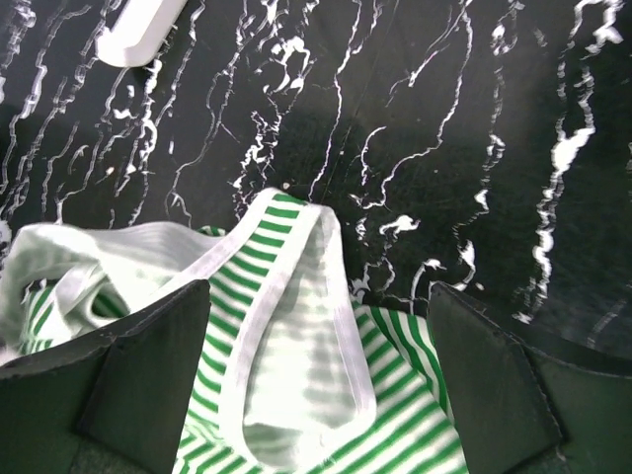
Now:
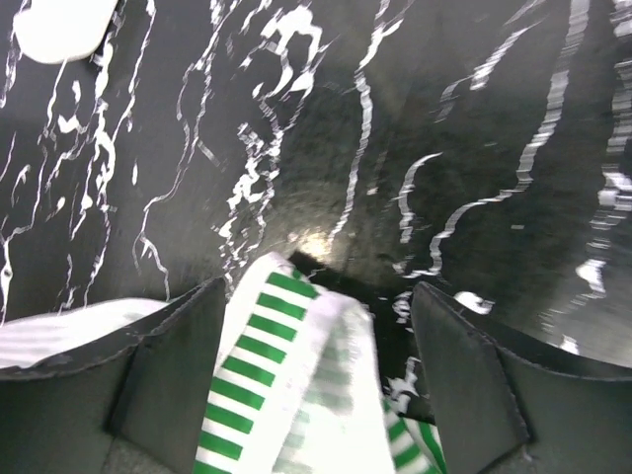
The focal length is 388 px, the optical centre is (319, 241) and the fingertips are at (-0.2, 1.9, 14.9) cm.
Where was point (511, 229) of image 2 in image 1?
[431, 172]
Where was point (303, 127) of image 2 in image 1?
[296, 112]
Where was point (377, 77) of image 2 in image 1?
[347, 79]
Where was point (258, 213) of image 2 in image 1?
[262, 170]
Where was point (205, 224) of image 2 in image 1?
[223, 180]
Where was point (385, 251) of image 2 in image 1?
[350, 191]
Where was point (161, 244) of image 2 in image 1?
[187, 196]
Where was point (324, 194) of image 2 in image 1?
[309, 155]
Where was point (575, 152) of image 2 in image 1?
[470, 122]
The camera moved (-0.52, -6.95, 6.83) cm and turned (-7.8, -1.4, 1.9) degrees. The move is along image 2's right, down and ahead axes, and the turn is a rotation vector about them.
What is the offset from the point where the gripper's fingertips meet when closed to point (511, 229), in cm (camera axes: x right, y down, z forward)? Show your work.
Match in image 1: (431, 172)
Lens distortion: small
Corrected for the turn = (431, 172) rotated by (7.8, 1.4, -1.9) degrees = (442, 111)
Parallax in y = 111 - 229 = -118 px
Pixels from centre = 111 - 241 = -130 px
Depth = (focal length × move down - pixels from centre × move ahead) / parallax = (388 × (-6.95) - (-130) × 6.83) / (-118) = (-2696.6 - (-887.9)) / (-118) = -1808.7 / (-118) = 15.3 cm
Right of the camera = (x - centre x) × depth / focal length = (511 - 319) × 15.3 / 388 = 7.6 cm
Down from the camera = (y - centre y) × depth / focal length = (229 - 241) × 15.3 / 388 = -0.5 cm
Offset = (right, down, depth) - fingertips = (7.6, -0.5, 15.3) - (-0.2, 1.9, 14.9) = (7.8, -2.4, 0.4) cm
If I closed now, would that point be between the fingertips? no
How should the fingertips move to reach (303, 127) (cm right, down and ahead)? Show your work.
Match in image 1: (296, 112)
Lens distortion: small
Corrected for the turn = (296, 112) rotated by (7.8, 1.4, -1.9) degrees = (299, 51)
Parallax in y = 51 - 127 = -76 px
Pixels from centre = 51 - 241 = -190 px
Depth = (focal length × move down - pixels from centre × move ahead) / parallax = (388 × (-6.95) - (-190) × 6.83) / (-76) = (-2696.6 - (-1297.7)) / (-76) = -1398.9 / (-76) = 18.4 cm
Right of the camera = (x - centre x) × depth / focal length = (303 - 319) × 18.4 / 388 = -0.8 cm
Down from the camera = (y - centre y) × depth / focal length = (127 - 241) × 18.4 / 388 = -5.4 cm
Offset = (right, down, depth) - fingertips = (-0.8, -5.4, 18.4) - (-0.2, 1.9, 14.9) = (-0.6, -7.3, 3.5) cm
If I closed now, would that point be between the fingertips? no
